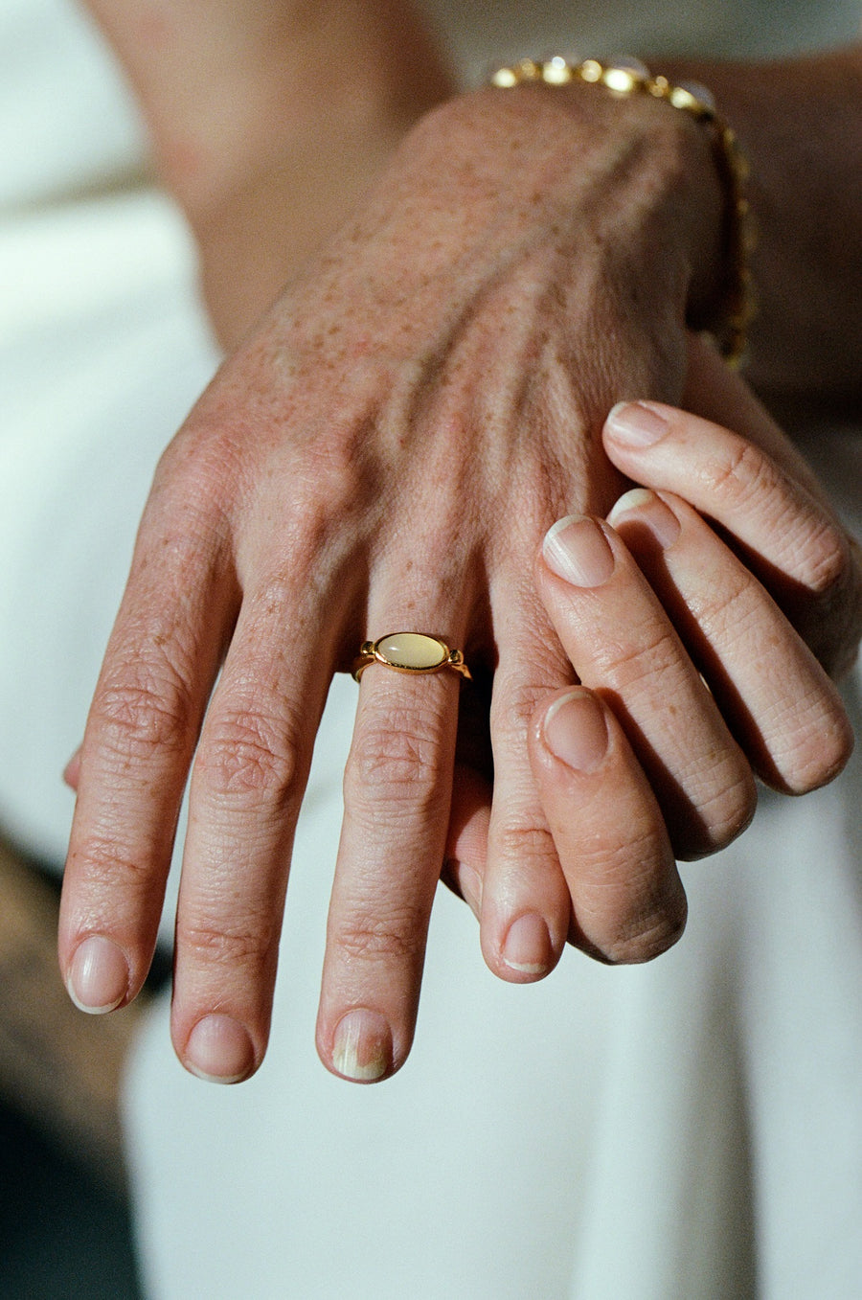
Depth estimate for pixel (x=849, y=241), please. Measure in centimeters. Leave out the unit.
43

So how far away from us is pixel (x=831, y=433) in this picture? Measure in centimeters. Leave out the unit.
42

If I'm looking through this camera, how far away is the gold ring located at (x=410, y=654)? Measure in centimeters. Leave out the unit.
29

Estimate the true distance between the gold ring located at (x=410, y=654) and pixel (x=849, y=241). Measure in centimeters. Leave out the unit.
21

